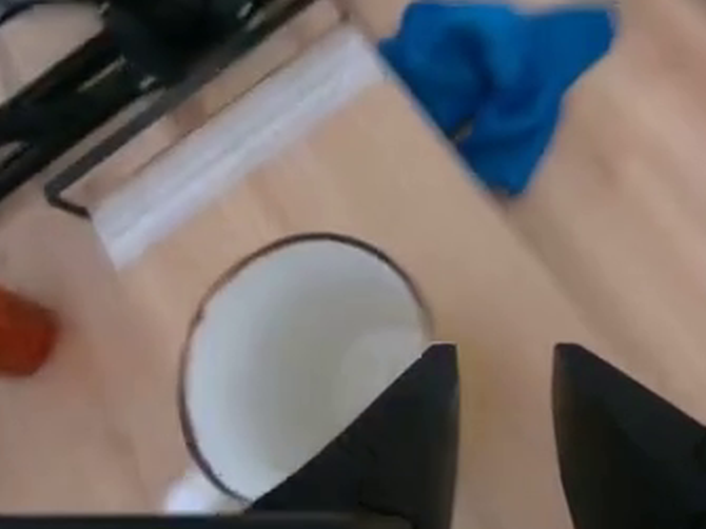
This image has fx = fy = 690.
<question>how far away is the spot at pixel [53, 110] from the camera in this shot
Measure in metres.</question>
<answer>0.653 m or so.</answer>
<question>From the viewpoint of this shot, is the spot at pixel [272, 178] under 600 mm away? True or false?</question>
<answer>True.</answer>
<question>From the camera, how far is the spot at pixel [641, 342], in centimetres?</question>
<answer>About 45.0 cm.</answer>
